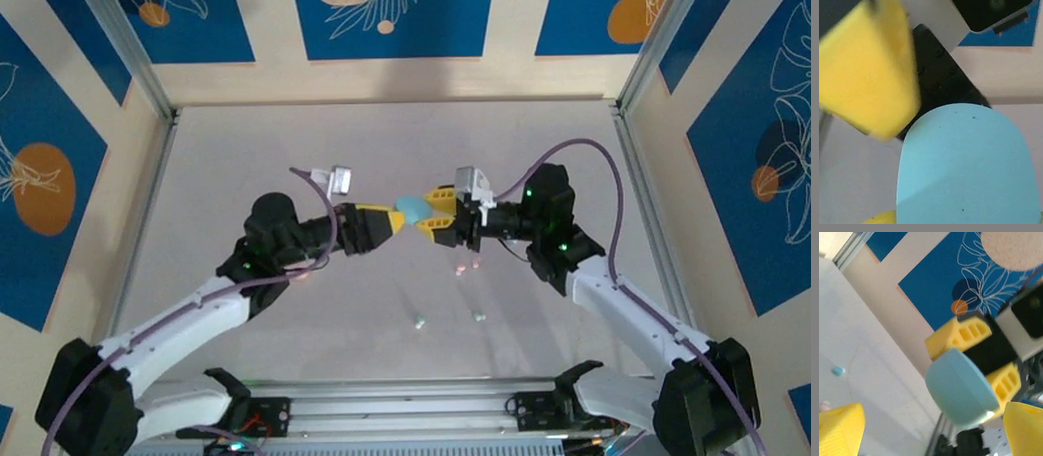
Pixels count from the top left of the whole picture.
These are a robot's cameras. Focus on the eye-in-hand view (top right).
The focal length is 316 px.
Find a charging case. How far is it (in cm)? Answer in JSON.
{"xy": [968, 196], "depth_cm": 8.7}
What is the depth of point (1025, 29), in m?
0.75
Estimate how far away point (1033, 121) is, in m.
0.72
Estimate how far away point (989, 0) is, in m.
0.16
